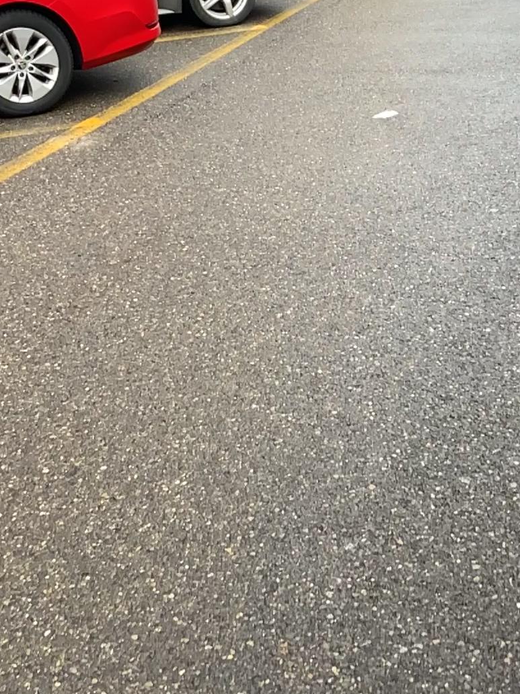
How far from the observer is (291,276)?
3.95 m

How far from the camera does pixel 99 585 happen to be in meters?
2.42

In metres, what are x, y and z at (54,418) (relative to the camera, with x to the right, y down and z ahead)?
(-0.58, 0.20, 3.10)

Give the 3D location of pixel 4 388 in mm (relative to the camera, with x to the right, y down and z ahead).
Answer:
(-769, 120, 3288)

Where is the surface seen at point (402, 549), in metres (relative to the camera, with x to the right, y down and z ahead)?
(0.32, 0.45, 2.47)

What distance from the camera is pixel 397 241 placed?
4.20 metres

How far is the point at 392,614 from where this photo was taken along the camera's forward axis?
228 cm

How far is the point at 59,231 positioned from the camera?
4.54 meters

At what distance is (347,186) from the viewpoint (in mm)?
4808

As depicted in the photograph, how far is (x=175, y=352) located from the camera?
3444 millimetres

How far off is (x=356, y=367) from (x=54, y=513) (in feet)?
3.47

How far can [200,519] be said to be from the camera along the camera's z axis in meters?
2.62

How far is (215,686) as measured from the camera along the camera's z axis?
2.13m
